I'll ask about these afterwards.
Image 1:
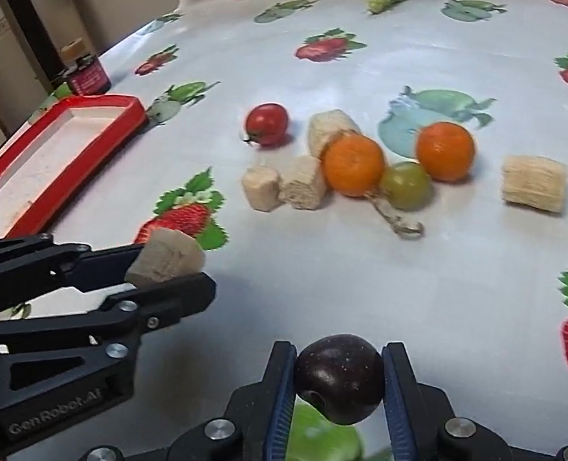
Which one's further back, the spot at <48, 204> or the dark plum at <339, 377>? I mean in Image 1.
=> Farther: the spot at <48, 204>
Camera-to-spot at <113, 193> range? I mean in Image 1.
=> It's about 31.5cm away.
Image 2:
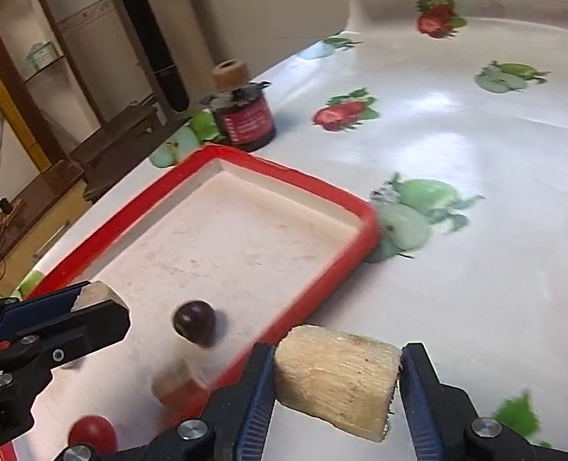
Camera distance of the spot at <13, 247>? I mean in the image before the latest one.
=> Approximately 16.1cm.
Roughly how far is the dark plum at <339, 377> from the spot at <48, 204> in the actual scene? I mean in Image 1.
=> Straight line: 30.4cm.
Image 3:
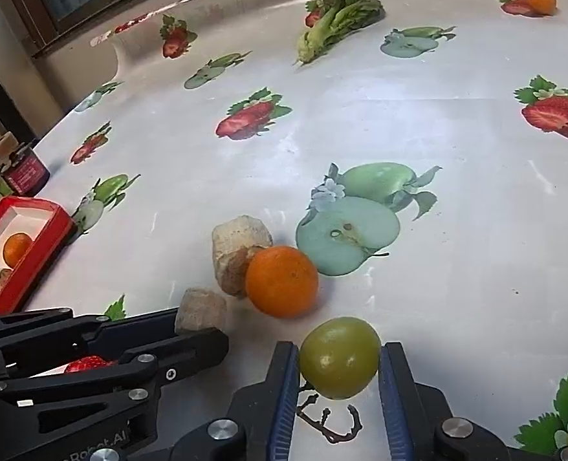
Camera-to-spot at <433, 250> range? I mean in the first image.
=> Looks like 19.5cm.
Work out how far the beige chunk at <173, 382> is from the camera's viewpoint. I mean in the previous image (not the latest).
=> Roughly 22.7cm.
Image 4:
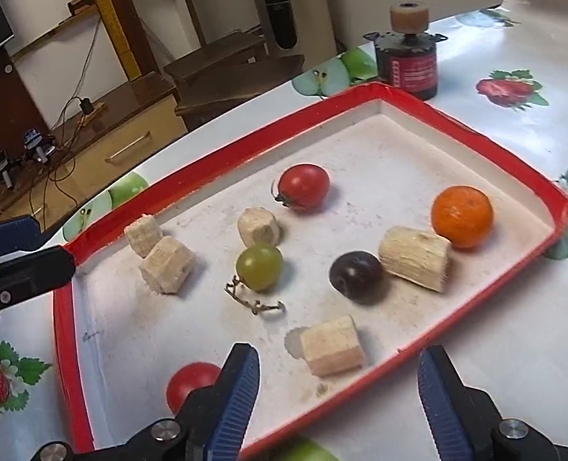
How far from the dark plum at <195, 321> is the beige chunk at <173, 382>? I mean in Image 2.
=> 4.1cm or so.
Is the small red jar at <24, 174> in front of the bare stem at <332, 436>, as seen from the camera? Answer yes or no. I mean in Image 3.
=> no
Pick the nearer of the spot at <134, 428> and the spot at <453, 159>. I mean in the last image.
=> That would be the spot at <134, 428>.
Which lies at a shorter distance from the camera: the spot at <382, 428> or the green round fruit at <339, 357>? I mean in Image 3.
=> The green round fruit at <339, 357> sits closer.
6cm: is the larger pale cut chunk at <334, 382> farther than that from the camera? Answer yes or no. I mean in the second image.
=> yes
